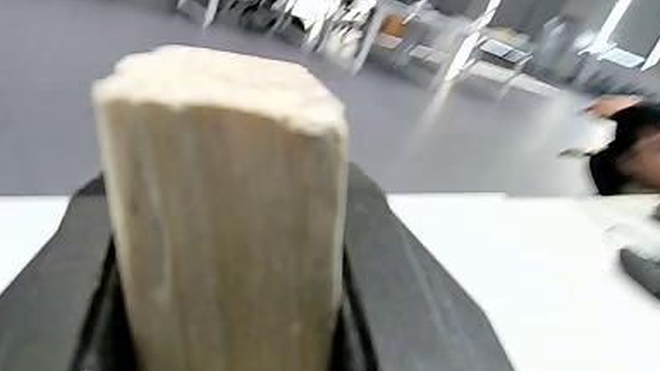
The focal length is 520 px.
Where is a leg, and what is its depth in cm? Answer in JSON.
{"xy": [220, 289], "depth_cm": 6.0}
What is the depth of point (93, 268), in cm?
6.2
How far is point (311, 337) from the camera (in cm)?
6.2
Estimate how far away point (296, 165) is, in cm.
5.6
